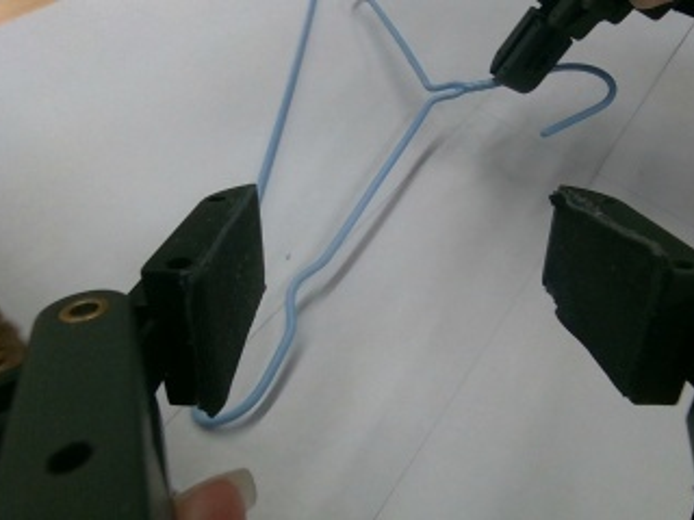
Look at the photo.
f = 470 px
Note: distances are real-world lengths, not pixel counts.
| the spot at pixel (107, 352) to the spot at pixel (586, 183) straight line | 29.9 cm |
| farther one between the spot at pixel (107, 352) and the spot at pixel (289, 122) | the spot at pixel (289, 122) |
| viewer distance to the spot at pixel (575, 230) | 9.8 cm |
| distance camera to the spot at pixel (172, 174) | 27.8 cm |
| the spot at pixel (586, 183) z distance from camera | 29.2 cm |
